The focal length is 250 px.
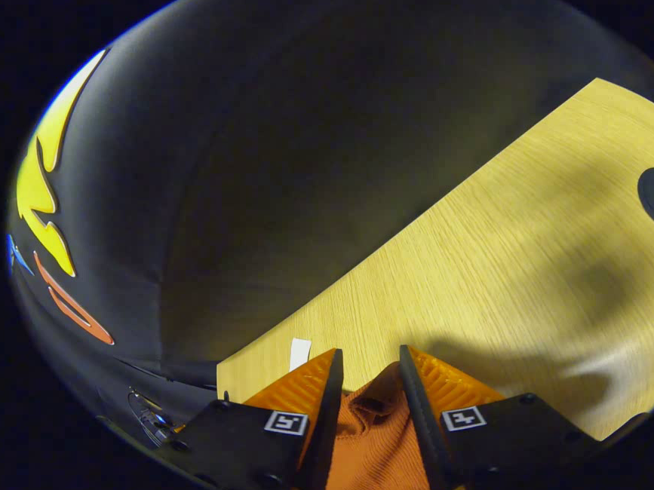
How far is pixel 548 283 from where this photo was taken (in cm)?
12.7

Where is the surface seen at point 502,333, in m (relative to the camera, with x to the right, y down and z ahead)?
(0.135, 0.082, 0.143)

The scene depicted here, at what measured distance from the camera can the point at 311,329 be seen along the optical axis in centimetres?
34.2

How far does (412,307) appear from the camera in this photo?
0.227m

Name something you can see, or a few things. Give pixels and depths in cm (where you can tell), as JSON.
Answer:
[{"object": "garment", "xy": [375, 443]}, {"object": "white tag", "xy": [299, 352], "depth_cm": 35.5}]

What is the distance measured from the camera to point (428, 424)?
61 mm

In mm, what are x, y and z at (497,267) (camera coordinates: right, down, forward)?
(144, 22, 169)

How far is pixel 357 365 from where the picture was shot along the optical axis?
0.257m

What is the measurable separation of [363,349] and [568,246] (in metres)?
0.247

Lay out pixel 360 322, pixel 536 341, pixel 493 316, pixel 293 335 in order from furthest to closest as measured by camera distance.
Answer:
pixel 293 335
pixel 360 322
pixel 493 316
pixel 536 341

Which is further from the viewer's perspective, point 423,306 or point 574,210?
point 423,306

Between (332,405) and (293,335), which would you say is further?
(293,335)

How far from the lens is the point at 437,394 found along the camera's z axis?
0.082 meters

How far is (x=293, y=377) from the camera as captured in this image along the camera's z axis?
4.45 inches

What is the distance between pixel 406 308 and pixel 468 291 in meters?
0.070

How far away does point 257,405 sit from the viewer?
8.2cm

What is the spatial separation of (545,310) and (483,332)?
0.058 metres

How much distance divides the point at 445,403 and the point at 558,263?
15.6cm
